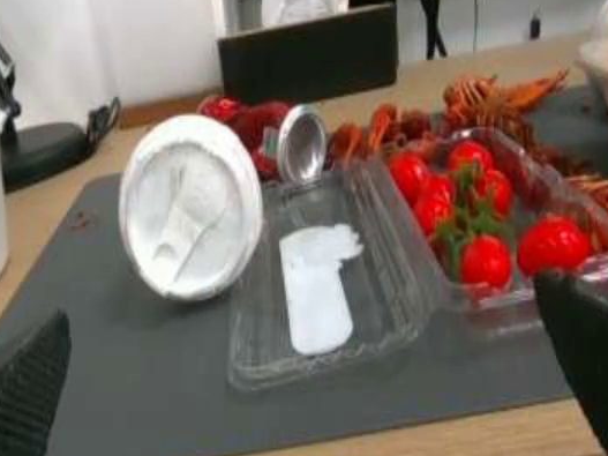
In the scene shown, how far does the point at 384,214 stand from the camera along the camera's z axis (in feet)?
1.200

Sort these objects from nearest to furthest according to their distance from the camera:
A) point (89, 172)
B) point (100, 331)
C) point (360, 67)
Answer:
point (100, 331)
point (89, 172)
point (360, 67)

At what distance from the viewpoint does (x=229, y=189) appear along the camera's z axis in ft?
1.087

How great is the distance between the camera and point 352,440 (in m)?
0.245

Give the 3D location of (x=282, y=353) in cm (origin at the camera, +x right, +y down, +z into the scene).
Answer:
(-1.2, 5.0, 29.4)

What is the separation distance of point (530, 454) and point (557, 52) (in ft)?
2.159

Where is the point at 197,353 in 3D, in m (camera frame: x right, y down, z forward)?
(-0.060, 0.053, 0.310)

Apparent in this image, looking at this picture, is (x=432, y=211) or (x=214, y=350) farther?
(x=432, y=211)

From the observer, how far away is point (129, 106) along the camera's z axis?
2.587ft

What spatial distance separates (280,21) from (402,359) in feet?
1.801

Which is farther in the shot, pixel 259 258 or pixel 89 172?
pixel 89 172

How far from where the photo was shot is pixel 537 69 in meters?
0.721

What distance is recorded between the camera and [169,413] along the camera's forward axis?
0.898ft

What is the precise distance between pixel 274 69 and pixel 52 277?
0.384 meters

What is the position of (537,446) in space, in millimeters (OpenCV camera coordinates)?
(91, 65, 228)

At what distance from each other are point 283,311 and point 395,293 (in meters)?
0.064

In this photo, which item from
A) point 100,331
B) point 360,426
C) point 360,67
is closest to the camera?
point 360,426

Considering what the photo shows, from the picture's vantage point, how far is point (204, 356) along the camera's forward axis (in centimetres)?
31.0

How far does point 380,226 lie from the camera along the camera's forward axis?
1.201 ft

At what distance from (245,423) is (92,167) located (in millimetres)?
466

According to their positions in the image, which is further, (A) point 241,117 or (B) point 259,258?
(A) point 241,117

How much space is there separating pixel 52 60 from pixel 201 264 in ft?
1.925

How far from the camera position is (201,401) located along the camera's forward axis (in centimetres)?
27.9
